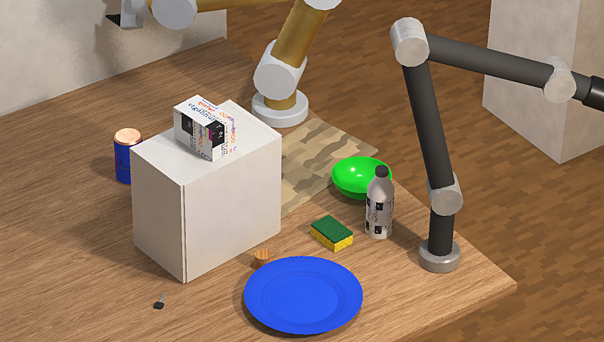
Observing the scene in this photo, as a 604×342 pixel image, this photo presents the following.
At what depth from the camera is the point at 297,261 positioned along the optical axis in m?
4.194

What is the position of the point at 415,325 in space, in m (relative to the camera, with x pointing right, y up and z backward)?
(0.244, -0.331, -4.058)

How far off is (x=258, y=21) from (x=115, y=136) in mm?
2310

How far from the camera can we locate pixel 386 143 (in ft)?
19.898

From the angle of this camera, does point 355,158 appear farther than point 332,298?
Yes

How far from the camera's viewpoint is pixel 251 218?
419.9cm

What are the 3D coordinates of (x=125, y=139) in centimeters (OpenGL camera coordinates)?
(-40.9, 7.3, -437.0)

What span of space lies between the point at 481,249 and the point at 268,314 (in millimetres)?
1697

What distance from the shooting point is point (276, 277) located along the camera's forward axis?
13.654ft

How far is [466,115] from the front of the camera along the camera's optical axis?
619.5 centimetres

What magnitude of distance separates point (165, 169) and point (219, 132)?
0.460 feet

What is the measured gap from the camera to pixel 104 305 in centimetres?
409.2

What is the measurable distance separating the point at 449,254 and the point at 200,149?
605mm

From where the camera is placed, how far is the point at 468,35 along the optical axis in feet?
21.585

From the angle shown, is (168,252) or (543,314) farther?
(543,314)

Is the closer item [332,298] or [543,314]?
[332,298]

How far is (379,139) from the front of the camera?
6083mm
